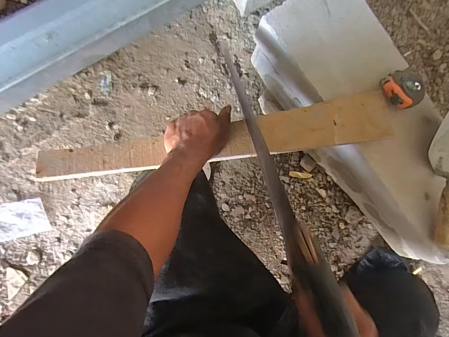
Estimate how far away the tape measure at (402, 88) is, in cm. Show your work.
Opposite edges: (386, 97), (422, 79)
True size: about 7.6 cm
Apparent size = sqrt((422 - 386)^2 + (97 - 79)^2) = 40 px
Focal length: about 270 px
Distance = focal length * true size / apparent size = 270 * 7.6 / 40 = 51.3 cm
